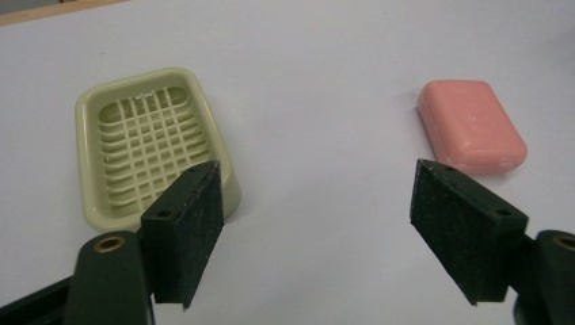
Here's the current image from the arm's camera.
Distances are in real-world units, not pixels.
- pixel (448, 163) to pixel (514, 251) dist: 5.9 in
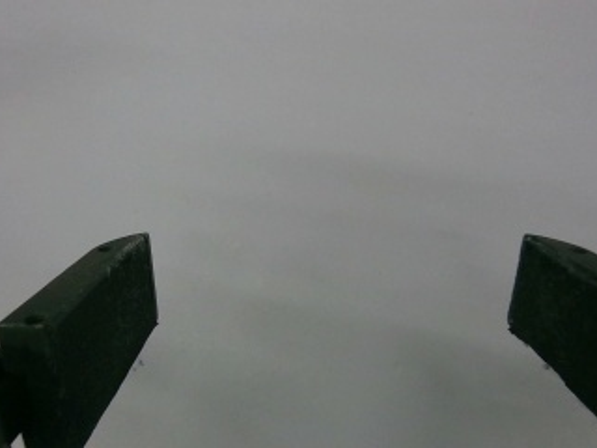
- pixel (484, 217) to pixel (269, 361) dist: 3.6 in
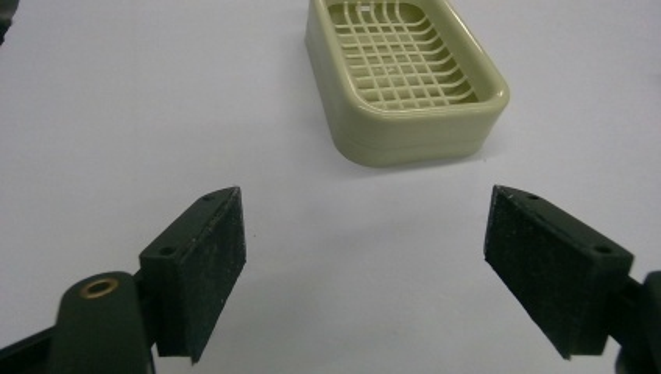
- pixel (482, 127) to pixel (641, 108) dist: 5.6 in
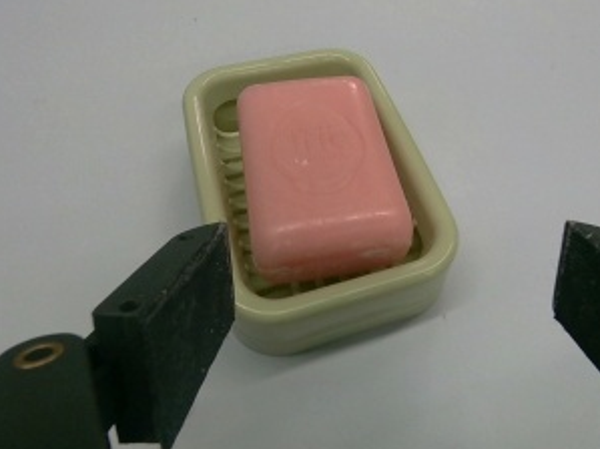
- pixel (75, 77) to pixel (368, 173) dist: 7.2 in
